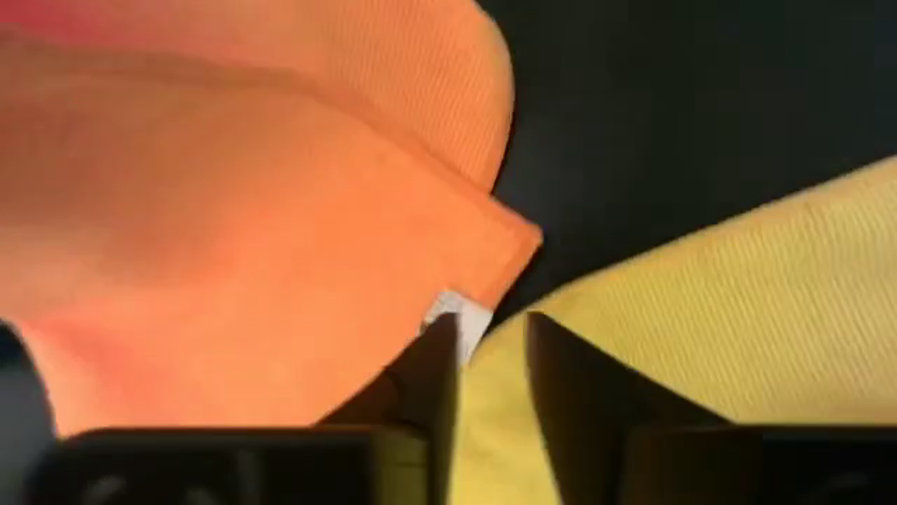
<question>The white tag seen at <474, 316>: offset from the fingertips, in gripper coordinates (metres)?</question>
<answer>Left by 0.002 m, down by 0.020 m, forward by 0.050 m.</answer>
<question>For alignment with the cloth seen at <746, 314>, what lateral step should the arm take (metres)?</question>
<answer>Right by 0.086 m.</answer>
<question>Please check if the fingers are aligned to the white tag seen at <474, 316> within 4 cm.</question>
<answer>Yes.</answer>
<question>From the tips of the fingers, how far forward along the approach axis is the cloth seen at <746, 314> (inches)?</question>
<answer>1.4 in.</answer>
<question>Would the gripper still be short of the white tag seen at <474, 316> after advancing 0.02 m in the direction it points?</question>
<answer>Yes.</answer>
